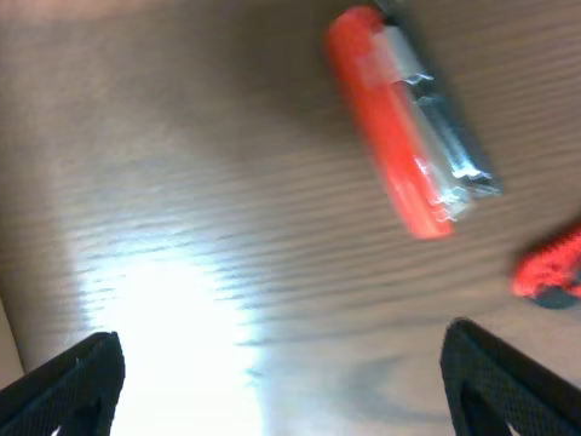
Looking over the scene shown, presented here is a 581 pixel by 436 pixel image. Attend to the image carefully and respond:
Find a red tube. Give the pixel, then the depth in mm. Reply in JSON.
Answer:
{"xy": [398, 115], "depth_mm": 165}

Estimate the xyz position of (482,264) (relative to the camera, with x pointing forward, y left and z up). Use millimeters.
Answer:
(207, -98, -24)

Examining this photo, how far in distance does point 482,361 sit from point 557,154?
0.543 feet

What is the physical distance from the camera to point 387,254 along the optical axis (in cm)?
20.1

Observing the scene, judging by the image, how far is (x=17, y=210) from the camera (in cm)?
17.6

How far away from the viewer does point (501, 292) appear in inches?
8.31

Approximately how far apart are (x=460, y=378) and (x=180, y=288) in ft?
0.458

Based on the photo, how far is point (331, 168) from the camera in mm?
189

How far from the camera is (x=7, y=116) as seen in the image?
0.551ft

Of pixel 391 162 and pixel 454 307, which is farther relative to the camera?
pixel 454 307

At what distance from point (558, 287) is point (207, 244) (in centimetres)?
17.6

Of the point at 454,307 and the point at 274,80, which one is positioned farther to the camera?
the point at 454,307

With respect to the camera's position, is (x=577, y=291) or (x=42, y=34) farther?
(x=577, y=291)

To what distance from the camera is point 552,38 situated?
0.620ft

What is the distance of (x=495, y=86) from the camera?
190mm

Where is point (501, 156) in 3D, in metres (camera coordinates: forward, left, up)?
(0.197, -0.103, 0.030)

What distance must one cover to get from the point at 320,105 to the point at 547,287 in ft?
0.476

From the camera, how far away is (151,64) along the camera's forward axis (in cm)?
17.1
